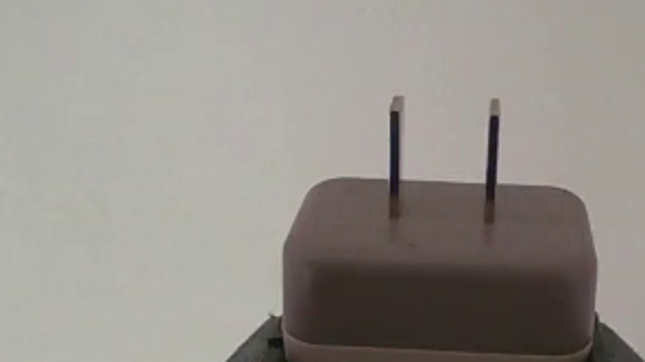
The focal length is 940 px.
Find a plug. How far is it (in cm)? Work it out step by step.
Pixel: (439, 271)
Edges: (283, 306), (593, 319)
Span in pixels = sqrt((593 - 283)**2 + (319 - 306)**2) = 310 px
True span ~ 4.0 cm
Depth = focal length * true span / span in pixels = 940 * 4.0 / 310 = 12.1 cm
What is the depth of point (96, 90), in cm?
27.9
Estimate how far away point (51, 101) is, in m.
0.281
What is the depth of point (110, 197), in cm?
28.4
